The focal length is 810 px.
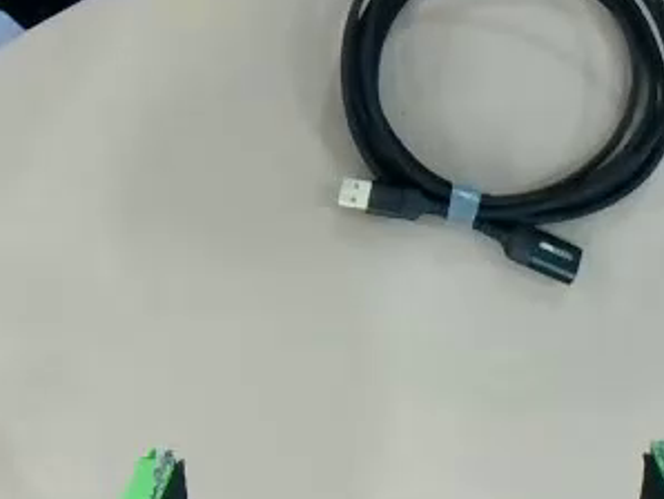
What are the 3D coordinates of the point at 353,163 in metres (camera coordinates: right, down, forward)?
(0.009, -0.037, 0.346)

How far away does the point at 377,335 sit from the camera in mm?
336

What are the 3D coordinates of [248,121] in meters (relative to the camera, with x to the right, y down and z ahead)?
(-0.037, -0.056, 0.350)

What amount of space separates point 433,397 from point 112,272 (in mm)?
148

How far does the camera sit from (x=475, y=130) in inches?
13.58

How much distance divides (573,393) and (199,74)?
21.6 cm

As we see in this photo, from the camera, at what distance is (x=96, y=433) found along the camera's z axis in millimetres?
336

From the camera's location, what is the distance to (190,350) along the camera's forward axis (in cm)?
33.9

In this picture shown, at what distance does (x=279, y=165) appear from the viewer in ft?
1.137

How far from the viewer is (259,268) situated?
342mm

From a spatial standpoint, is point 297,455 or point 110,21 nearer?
point 297,455

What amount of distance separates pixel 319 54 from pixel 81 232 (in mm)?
132

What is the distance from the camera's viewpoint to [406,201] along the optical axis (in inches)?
12.93

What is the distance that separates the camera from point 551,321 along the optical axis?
13.13 inches

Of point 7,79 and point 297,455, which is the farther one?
point 7,79

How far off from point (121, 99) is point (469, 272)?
17.3 centimetres
